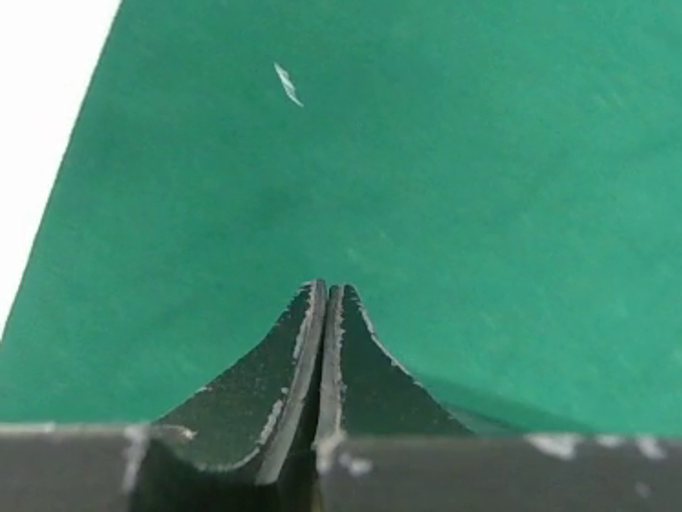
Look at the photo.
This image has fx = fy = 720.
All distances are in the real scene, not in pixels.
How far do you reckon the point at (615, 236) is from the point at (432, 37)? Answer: Somewhere around 88 millimetres.
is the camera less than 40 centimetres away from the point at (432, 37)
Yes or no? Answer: Yes.
